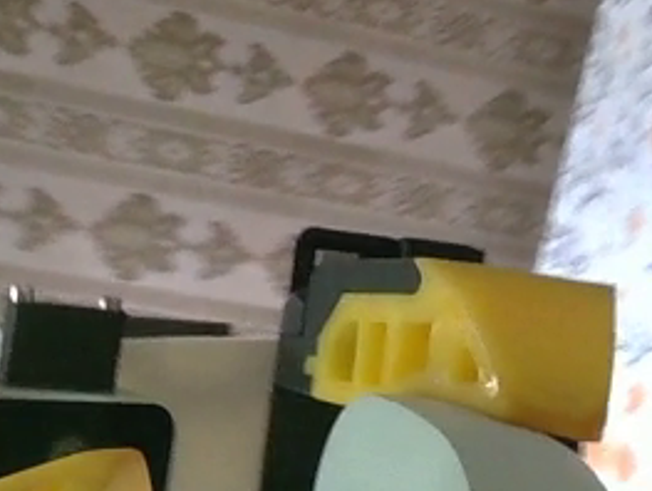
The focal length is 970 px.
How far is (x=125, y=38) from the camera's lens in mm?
728

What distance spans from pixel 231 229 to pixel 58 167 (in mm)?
138

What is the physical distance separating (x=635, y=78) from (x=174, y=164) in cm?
35.1

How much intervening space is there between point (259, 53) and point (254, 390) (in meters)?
0.54

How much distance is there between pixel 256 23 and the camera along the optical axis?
0.74 m

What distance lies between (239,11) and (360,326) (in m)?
0.59

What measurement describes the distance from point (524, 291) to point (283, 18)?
618 millimetres

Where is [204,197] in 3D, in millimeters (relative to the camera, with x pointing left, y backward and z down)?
(93, -763, -39)

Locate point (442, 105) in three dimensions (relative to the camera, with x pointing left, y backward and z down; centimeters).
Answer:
(-9.5, -77.4, -11.4)

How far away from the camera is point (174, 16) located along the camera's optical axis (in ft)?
2.39

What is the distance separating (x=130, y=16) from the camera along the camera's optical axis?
72.4 centimetres

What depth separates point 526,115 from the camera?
2.575 feet

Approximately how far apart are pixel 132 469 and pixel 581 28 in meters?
0.74

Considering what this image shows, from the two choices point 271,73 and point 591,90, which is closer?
point 591,90

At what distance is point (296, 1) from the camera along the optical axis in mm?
739

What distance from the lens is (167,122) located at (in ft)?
2.45

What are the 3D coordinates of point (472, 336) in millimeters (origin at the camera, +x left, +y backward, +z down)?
(-23, -150, 14)

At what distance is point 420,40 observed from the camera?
2.491 feet

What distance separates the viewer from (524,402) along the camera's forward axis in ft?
0.48
